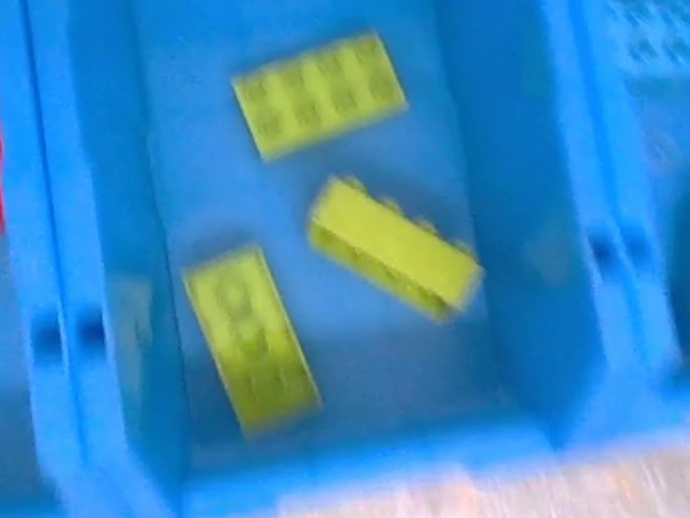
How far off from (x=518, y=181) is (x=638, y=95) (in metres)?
0.112

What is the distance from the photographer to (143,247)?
0.895ft

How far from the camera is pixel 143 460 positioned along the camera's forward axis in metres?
0.218

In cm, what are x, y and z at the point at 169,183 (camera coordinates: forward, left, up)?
(32.3, 7.0, 3.0)

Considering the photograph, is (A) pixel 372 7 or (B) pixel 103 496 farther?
(A) pixel 372 7

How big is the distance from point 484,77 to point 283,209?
0.096 metres

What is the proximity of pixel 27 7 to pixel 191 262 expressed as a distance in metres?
0.125

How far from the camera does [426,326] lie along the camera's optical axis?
0.322m

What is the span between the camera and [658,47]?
0.329 meters

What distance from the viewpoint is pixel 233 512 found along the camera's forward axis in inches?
10.22

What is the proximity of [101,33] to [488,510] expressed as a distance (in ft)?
0.760

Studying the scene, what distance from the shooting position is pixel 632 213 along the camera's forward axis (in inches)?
8.76

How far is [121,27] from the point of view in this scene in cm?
29.8

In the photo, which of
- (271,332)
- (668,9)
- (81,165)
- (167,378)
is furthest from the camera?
(668,9)

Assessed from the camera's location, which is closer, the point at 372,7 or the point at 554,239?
the point at 554,239

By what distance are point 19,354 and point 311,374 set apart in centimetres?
11.3

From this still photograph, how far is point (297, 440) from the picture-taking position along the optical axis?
0.304 meters

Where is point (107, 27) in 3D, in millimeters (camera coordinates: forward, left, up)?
(272, 79, 78)

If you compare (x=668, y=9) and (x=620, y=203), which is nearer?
(x=620, y=203)

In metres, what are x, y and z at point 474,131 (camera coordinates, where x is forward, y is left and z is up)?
(0.313, -0.052, 0.051)

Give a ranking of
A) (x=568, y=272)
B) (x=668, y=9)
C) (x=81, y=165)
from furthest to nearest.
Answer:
(x=668, y=9) → (x=568, y=272) → (x=81, y=165)

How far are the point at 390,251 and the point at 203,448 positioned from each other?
0.103 meters

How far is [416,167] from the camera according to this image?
33.1cm
